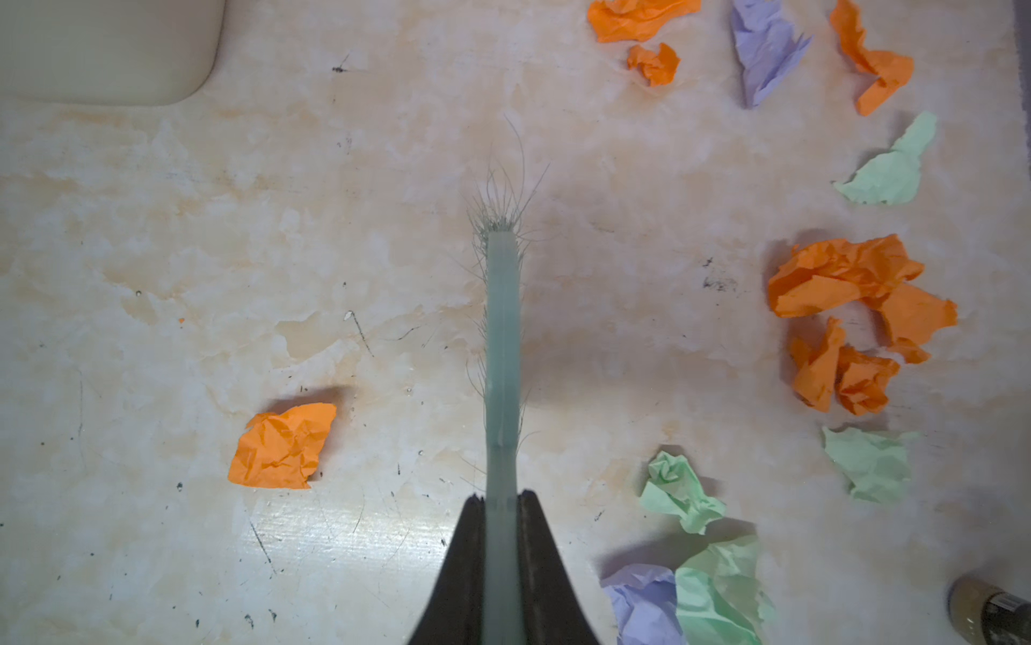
- What are the camera-frame x, y, z coordinates of the others, in inches? The axes are x forward, y left, z up.
= (9.4, -9.4, 0.4)
- What would the coordinates of the lone orange scrap be in the camera's reference frame (x forward, y left, z up), in inches?
= (8.9, 5.3, -3.2)
